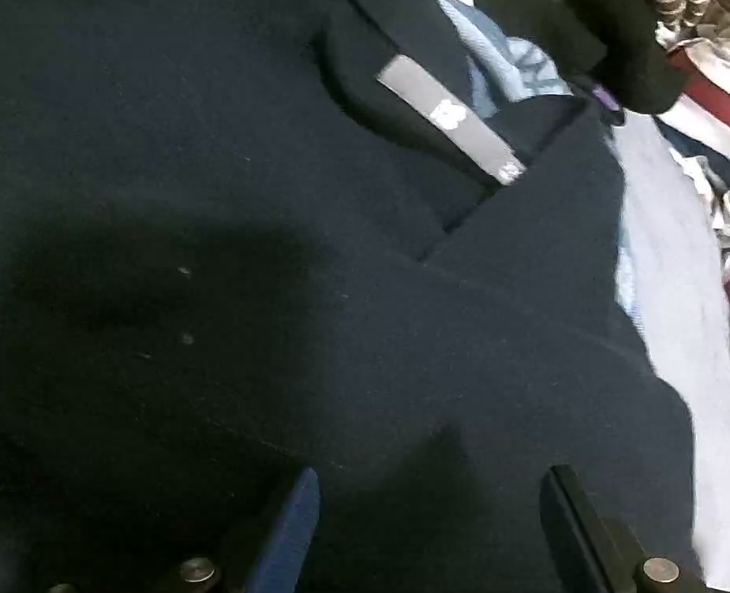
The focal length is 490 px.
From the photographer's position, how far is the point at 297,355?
12.4 centimetres

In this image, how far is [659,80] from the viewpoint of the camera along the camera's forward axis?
272 millimetres

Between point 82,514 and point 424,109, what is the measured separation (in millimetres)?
178

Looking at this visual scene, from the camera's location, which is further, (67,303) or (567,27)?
(567,27)

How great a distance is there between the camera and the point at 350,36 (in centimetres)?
17.4

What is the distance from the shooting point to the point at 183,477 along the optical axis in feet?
0.335

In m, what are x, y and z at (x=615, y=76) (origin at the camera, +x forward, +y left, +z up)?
(0.277, -0.165, 0.156)

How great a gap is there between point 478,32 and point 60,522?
0.266 metres

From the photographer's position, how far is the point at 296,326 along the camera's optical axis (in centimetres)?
12.6

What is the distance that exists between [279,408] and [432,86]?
0.454ft

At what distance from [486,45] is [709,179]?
38.0 cm

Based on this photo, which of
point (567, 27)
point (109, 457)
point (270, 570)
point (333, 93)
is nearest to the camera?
point (270, 570)

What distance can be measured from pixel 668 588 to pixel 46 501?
0.130m

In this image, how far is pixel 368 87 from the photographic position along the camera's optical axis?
17.7 centimetres

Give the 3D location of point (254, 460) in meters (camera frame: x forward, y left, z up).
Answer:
(0.110, 0.027, -0.039)

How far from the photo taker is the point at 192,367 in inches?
4.45

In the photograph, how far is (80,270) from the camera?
0.109 meters

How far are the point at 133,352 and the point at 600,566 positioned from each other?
0.112 meters

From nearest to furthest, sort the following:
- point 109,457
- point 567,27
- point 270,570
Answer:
point 270,570
point 109,457
point 567,27

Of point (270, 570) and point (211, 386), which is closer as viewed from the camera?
point (270, 570)

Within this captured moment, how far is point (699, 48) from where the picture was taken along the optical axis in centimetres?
34.7

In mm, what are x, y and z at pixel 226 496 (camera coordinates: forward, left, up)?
(104, 34, -46)
